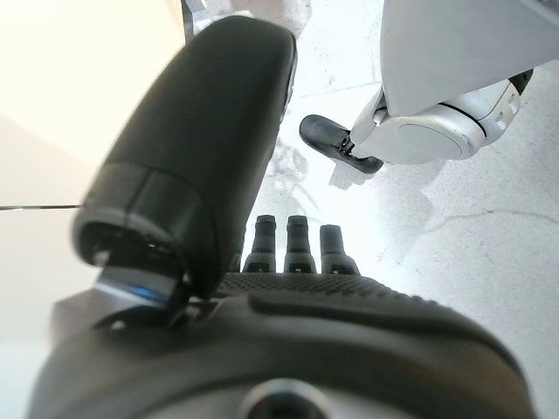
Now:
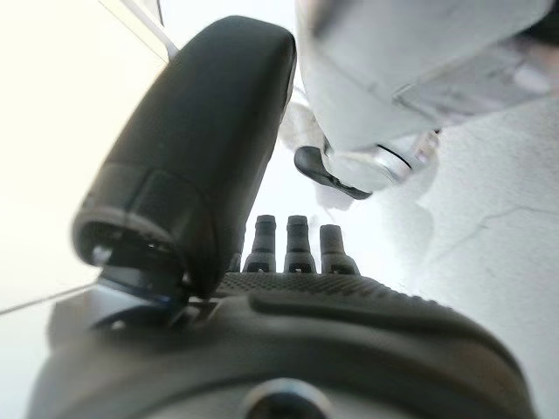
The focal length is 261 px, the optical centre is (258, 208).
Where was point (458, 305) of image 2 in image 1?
[452, 289]
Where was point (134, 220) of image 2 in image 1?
on the gripper
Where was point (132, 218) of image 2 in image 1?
on the gripper
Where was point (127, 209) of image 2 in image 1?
on the gripper
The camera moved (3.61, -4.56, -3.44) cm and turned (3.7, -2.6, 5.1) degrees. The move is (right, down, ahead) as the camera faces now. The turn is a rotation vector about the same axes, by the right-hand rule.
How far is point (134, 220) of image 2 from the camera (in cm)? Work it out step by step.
Match in image 1: it moves with the camera, so can't triangulate
Depth ≈ 4.7 cm
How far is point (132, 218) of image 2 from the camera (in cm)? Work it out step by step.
Match in image 1: it moves with the camera, so can't triangulate
Depth ≈ 4.7 cm
